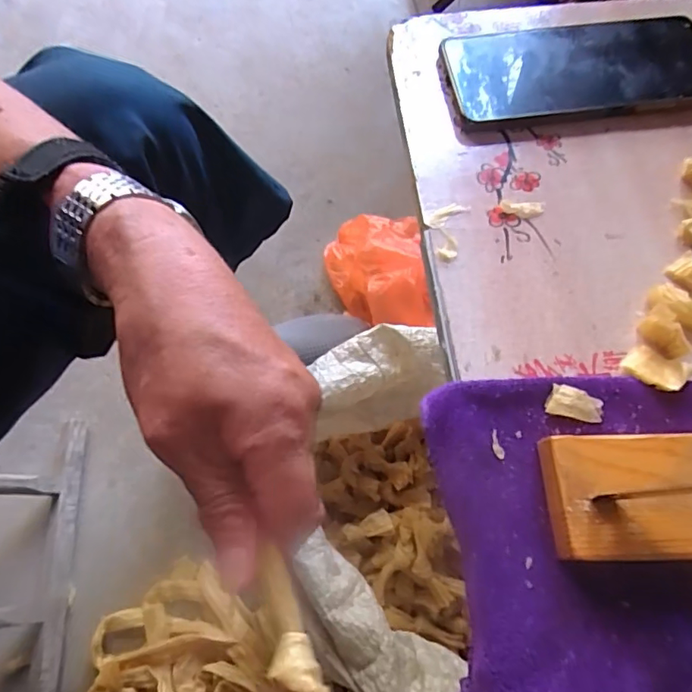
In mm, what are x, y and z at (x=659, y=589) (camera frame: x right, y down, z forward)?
(120, 93, 210)

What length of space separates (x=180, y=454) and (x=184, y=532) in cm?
54.7

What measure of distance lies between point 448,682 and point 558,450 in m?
0.229

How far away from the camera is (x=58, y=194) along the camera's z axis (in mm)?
214

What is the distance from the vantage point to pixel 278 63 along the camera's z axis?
98.1 cm

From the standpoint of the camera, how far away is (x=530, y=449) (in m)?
0.231

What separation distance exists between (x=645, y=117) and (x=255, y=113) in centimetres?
78.7

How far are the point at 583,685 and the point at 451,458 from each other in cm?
9.0

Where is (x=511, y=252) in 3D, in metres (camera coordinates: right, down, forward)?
(0.087, -0.051, 0.276)

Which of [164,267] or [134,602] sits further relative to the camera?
[134,602]

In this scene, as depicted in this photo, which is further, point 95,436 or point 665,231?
point 95,436

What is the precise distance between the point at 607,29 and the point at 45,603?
0.802m

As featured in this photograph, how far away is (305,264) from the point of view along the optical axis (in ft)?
2.708

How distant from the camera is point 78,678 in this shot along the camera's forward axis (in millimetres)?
617

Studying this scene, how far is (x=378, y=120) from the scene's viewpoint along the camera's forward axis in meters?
0.922

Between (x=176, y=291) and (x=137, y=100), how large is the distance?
0.193 m

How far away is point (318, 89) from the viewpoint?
37.88 inches

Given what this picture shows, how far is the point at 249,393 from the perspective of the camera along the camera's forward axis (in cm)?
19.0

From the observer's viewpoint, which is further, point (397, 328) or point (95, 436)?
point (95, 436)

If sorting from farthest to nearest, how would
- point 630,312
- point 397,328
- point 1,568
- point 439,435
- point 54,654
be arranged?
1. point 1,568
2. point 54,654
3. point 397,328
4. point 630,312
5. point 439,435

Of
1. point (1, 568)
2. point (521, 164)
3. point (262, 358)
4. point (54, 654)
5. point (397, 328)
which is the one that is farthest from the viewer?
point (1, 568)

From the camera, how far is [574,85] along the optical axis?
31.7cm

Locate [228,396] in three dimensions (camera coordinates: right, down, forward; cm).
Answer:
(-4.2, 1.7, 18.7)
